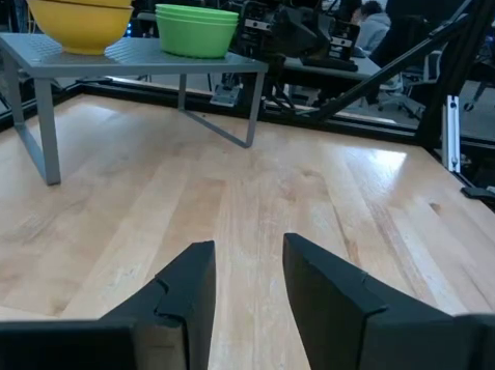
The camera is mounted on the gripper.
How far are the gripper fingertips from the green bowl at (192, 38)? The gap is 39.7cm.
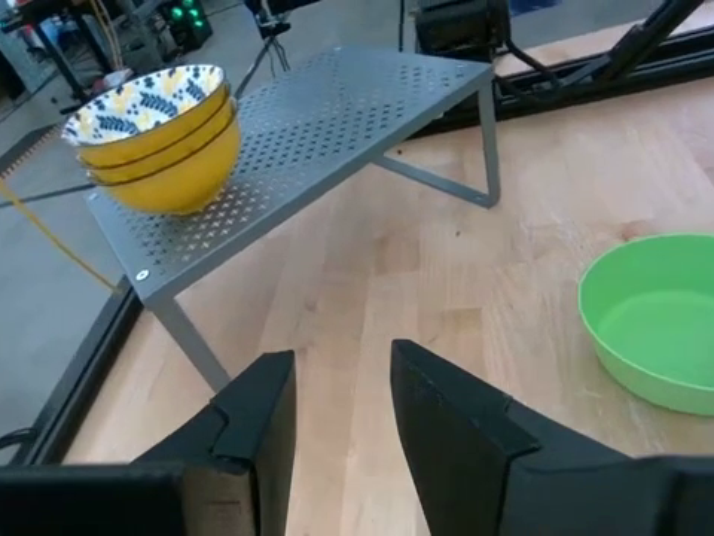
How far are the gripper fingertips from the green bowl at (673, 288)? The gap is 32.1cm.
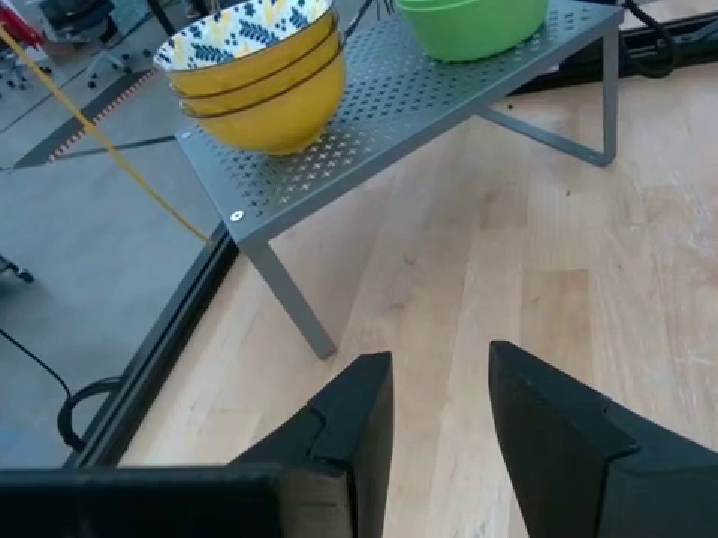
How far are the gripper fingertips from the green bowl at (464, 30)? The gap is 29.0cm.
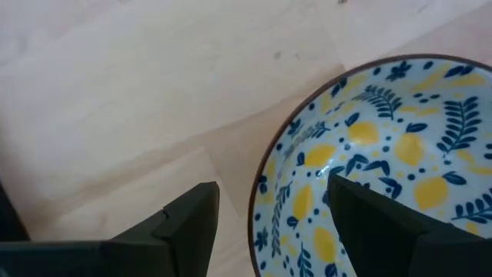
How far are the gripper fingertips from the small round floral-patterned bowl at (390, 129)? The gap is 8.5cm.
